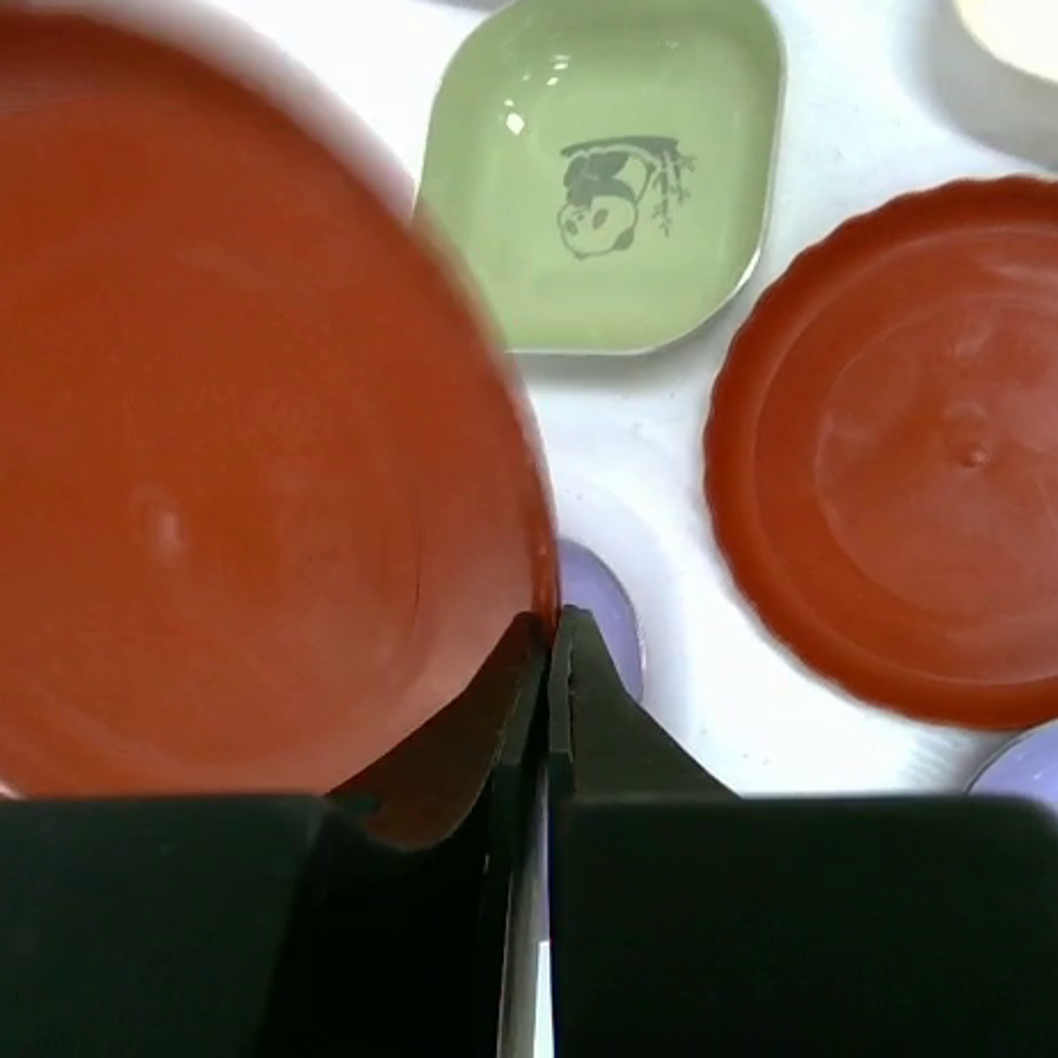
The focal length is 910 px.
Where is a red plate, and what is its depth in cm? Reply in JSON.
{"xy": [1011, 452], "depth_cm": 28.9}
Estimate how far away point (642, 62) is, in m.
0.357
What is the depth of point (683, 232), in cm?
34.3
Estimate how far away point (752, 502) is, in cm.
31.9
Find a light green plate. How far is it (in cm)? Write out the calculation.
Pixel: (598, 163)
Opposite edges: (427, 161), (772, 161)
Span in pixels = 772 - 427 = 345 px
Actual span ~ 13.7 cm
Distance from the camera = focal length * actual span / span in pixels = 910 * 13.7 / 345 = 36.1 cm
